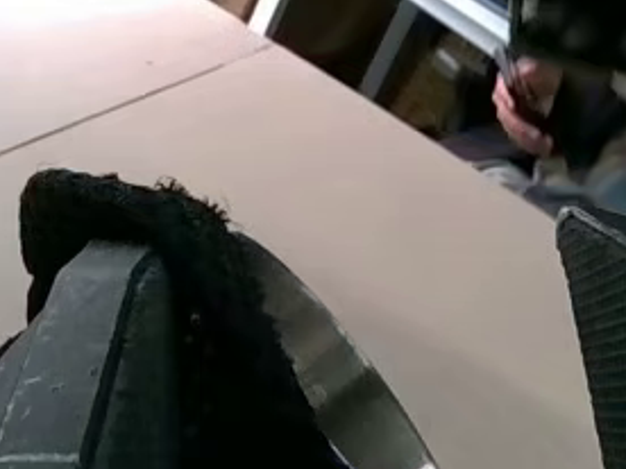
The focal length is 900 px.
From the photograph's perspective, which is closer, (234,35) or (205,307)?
(205,307)

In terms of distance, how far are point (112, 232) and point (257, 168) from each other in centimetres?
42.8

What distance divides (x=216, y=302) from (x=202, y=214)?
0.43 inches

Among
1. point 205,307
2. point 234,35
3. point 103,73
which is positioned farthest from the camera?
point 234,35

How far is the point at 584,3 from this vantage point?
19.9 centimetres

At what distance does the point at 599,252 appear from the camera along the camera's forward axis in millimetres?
97

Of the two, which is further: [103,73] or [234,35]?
[234,35]

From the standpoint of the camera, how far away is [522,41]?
21.8 cm

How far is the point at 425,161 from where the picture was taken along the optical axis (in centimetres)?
66.9

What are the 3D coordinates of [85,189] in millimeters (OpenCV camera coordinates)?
(-26, -5, 103)

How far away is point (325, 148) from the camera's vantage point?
1.966 ft

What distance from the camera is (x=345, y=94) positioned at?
0.707 meters

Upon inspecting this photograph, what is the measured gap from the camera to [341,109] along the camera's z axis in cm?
67.3

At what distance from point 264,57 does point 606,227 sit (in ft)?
2.002

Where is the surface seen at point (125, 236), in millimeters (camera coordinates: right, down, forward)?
(-20, 0, 97)

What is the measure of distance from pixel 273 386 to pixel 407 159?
56.8cm

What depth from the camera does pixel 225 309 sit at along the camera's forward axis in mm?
95
